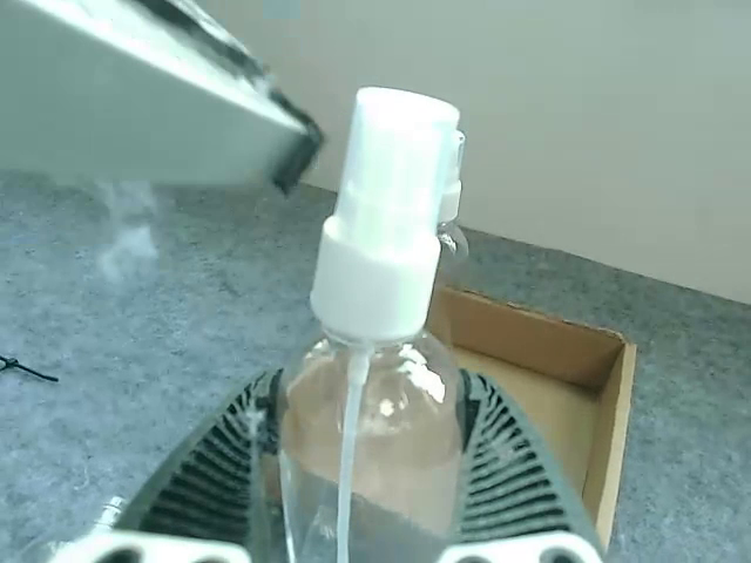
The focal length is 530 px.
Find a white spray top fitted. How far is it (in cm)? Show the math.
Location: (379, 251)
Opposite edges: (362, 341), (408, 92)
Size in the image = √((408 - 362)² + (341 - 92)²) = 253 px
Physical size ≈ 4.2 cm
Distance from the camera = focal length · physical size / size in the image = 530 · 4.2 / 253 = 8.8 cm
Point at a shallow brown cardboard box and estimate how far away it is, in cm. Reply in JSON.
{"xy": [567, 372], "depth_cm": 31.4}
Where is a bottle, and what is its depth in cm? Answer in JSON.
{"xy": [371, 399], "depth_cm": 9.7}
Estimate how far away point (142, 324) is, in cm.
34.6
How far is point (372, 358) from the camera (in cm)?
9.6
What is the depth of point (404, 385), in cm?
9.8
